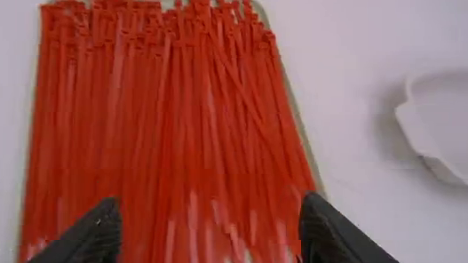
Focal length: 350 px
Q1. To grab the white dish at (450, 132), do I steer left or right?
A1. right

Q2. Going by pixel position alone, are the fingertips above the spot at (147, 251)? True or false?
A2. true

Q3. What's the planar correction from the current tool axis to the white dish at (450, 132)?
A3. right: 28.1 cm, down: 15.1 cm

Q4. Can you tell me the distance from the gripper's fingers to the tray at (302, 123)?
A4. 28.6 cm

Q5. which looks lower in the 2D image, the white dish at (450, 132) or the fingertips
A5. the fingertips

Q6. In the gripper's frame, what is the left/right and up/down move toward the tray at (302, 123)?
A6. right: 9.7 cm, down: 12.1 cm

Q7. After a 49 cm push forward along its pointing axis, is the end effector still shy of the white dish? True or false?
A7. false

